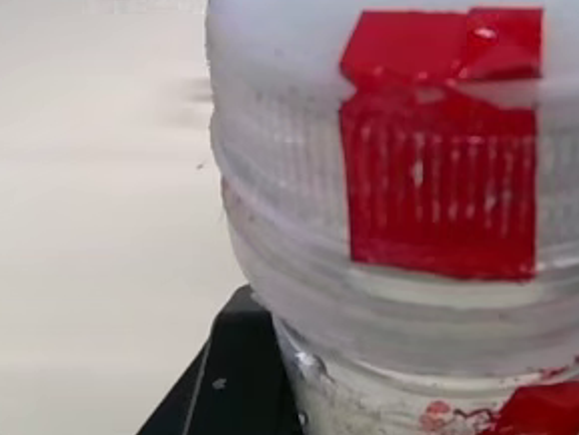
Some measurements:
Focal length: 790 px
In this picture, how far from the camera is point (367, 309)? Approximately 2.2 inches.
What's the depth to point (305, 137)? Approximately 2.1 inches.
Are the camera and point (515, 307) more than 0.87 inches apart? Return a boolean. True
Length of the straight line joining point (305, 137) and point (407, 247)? Approximately 0.4 inches.
